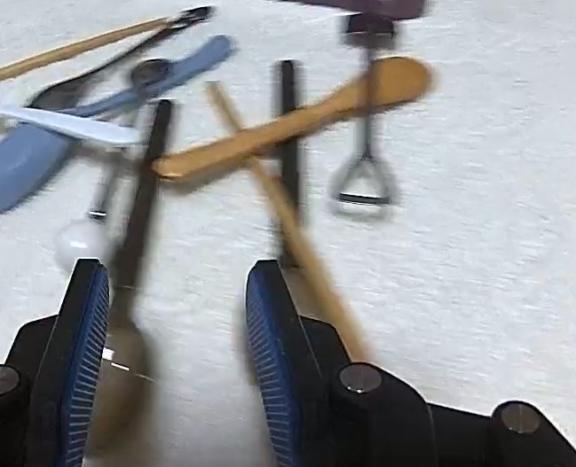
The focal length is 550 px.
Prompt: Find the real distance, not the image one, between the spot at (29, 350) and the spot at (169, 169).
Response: About 12.9 cm

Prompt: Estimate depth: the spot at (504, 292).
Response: About 19.2 cm

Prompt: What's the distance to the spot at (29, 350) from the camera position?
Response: About 8.8 cm

